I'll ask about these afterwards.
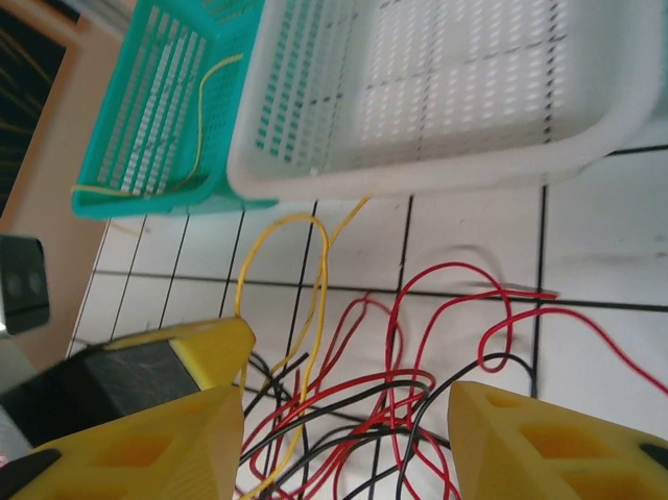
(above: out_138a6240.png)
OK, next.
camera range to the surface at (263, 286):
40.6 cm
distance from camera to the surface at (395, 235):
33.9 cm
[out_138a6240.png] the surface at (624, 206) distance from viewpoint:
25.3 cm
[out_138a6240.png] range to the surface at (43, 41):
62.2 cm
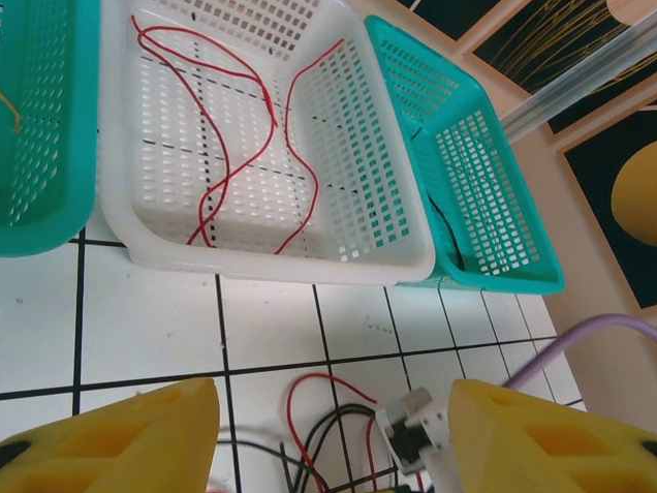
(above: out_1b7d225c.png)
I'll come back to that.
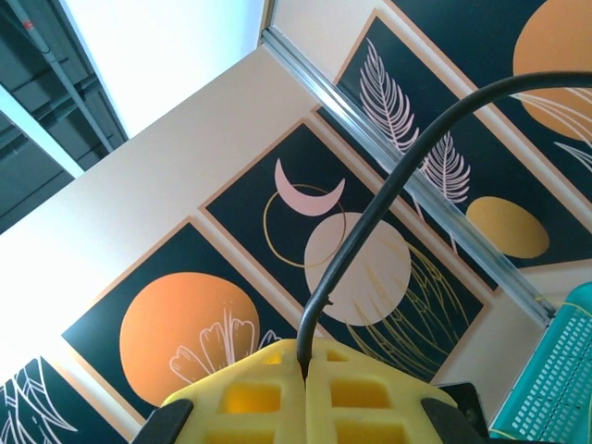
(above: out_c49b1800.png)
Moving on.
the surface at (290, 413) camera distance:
5.9 cm
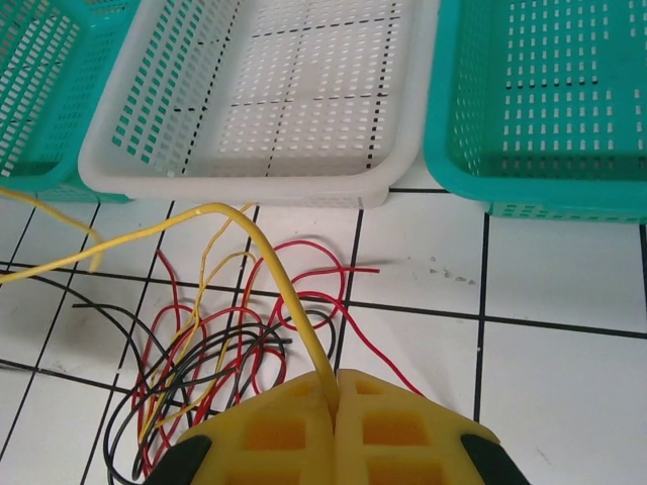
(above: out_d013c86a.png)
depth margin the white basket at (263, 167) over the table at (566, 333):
12.1 cm
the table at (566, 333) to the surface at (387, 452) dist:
25.4 cm
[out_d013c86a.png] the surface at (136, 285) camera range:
38.4 cm
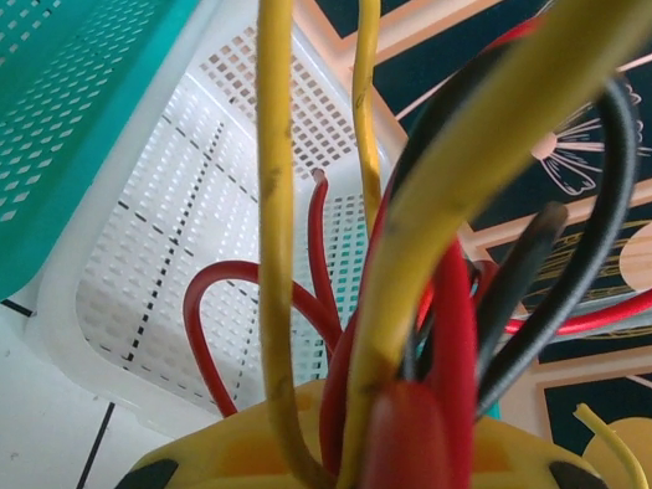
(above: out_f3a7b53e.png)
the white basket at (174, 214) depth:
39.3 cm
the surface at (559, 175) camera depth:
60.6 cm
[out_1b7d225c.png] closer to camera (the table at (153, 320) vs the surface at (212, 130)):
the table at (153, 320)
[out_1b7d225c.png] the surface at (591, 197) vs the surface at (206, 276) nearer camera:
the surface at (206, 276)
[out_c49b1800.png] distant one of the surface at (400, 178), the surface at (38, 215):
the surface at (38, 215)
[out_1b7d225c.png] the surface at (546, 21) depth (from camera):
62.9 cm
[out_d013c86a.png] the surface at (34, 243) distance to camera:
45.0 cm
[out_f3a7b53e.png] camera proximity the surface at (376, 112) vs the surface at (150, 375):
the surface at (150, 375)
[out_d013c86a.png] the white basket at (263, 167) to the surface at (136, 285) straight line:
16.7 cm
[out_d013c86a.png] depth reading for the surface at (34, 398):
37.2 cm
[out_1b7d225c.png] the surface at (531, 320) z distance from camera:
64.4 cm
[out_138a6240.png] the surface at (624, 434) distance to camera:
6.5 cm
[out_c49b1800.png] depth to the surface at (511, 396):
59.2 cm
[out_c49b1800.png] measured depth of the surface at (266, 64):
86.5 cm
